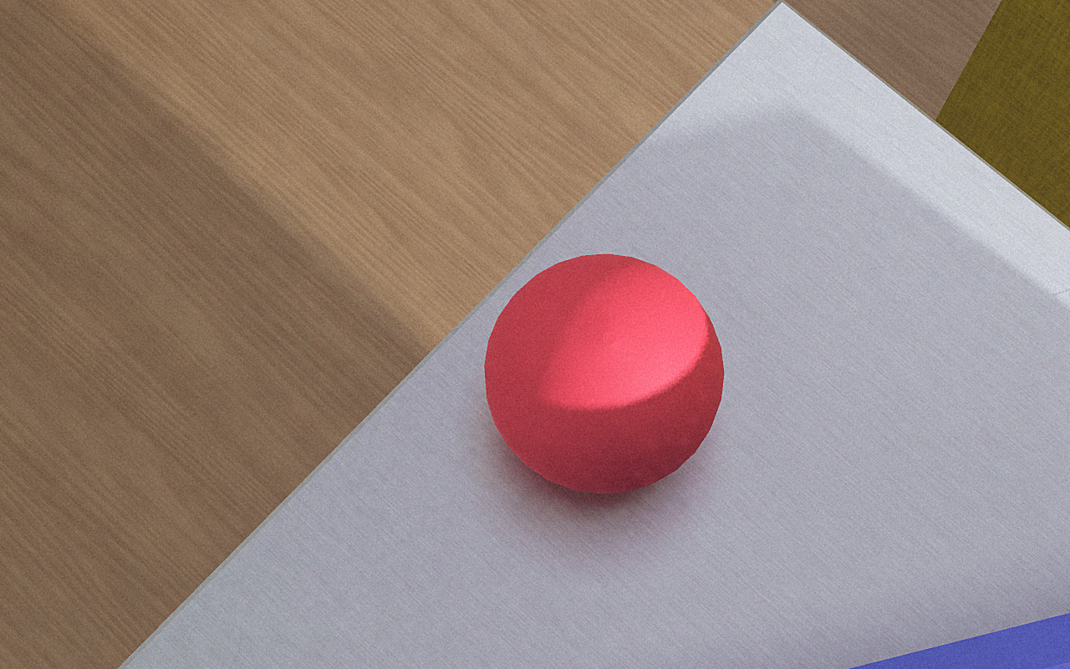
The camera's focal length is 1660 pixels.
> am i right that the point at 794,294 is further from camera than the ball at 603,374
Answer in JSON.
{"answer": true}
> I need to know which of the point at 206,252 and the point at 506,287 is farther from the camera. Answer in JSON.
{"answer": "point at 206,252"}
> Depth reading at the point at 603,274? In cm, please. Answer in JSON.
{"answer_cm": 46.2}
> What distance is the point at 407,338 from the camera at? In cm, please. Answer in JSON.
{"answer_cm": 138.1}
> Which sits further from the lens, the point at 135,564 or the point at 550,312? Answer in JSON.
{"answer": "point at 135,564"}
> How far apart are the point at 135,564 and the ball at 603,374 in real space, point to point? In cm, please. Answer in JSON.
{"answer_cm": 95.5}
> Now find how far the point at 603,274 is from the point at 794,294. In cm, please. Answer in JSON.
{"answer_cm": 9.1}
